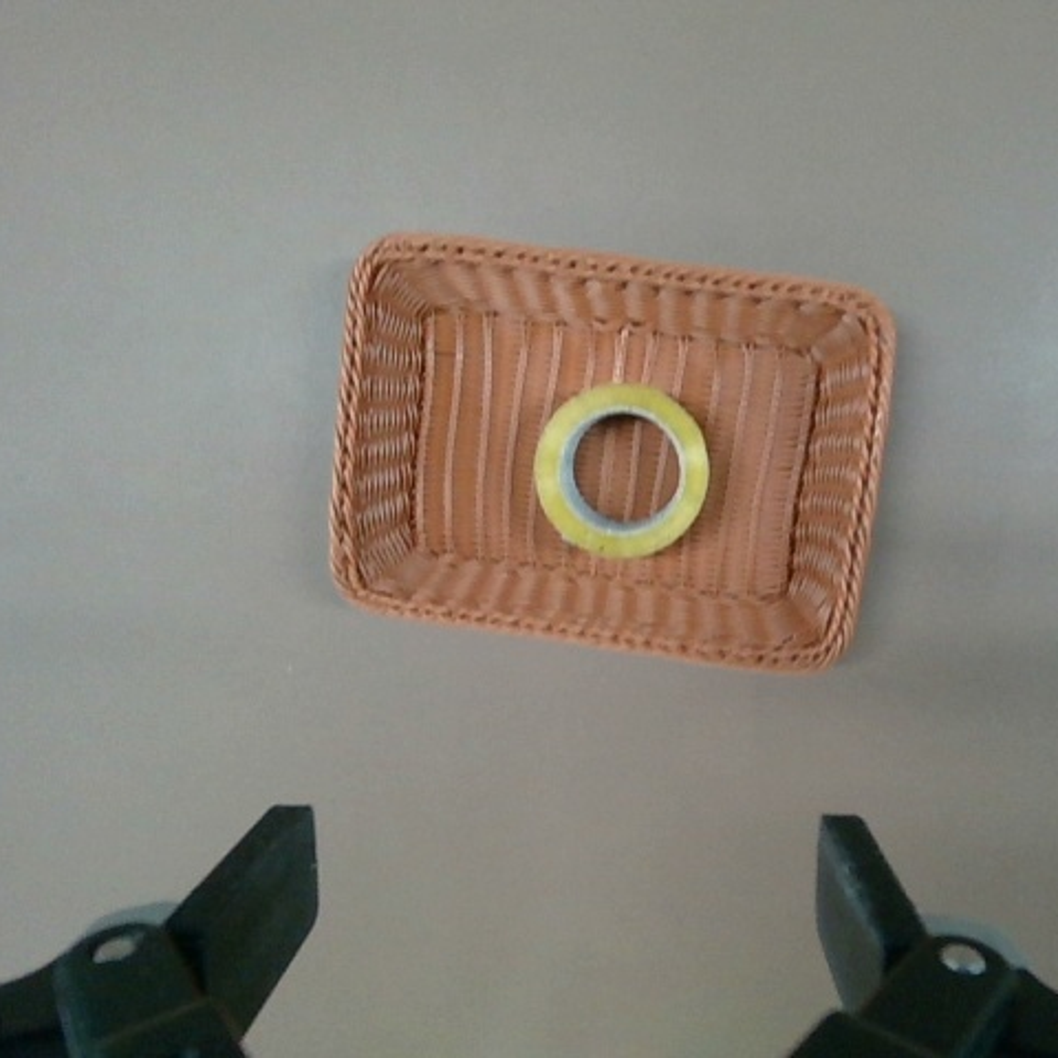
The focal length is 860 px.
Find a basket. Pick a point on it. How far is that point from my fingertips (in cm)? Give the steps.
Where the fingertips would meet: at (568, 861), depth: about 16.4 cm
Basket: at (384, 441), depth: about 58.2 cm
Forward = object depth - fingertip depth = 58.2 - 16.4 = 41.8 cm
Right of the fingertips: about -15.1 cm
Down from the fingertips: about -12.8 cm
Total distance = sqrt(forward^2 + right^2 + down^2) = sqrt(41.8^2 + (-15.1)^2 + (-12.8)^2) = 46.3 cm
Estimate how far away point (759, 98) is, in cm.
56.5
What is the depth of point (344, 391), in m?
0.546
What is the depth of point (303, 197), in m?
0.593
